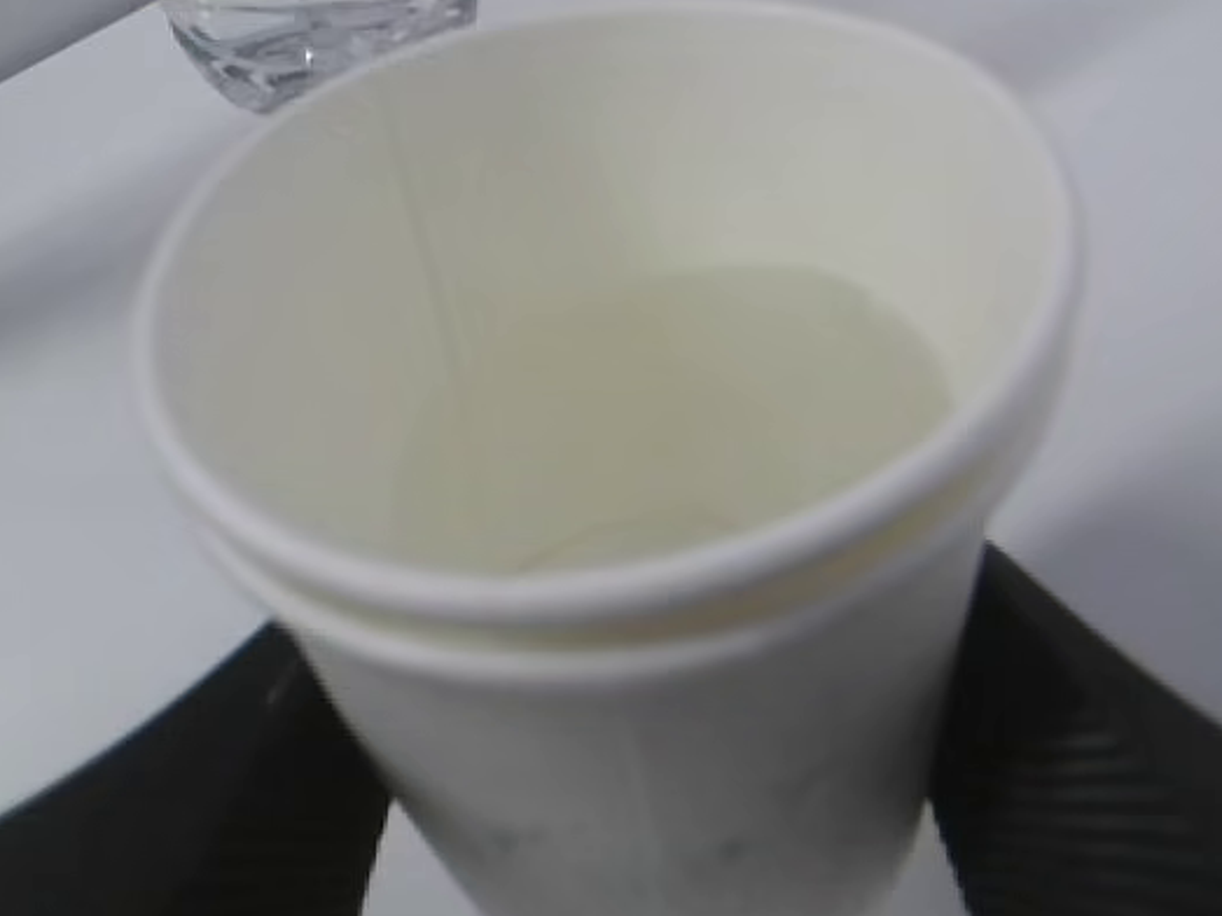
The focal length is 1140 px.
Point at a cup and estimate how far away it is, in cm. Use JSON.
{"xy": [634, 667], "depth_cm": 6.9}
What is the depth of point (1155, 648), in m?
0.187
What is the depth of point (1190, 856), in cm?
6.7
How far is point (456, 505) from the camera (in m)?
0.134
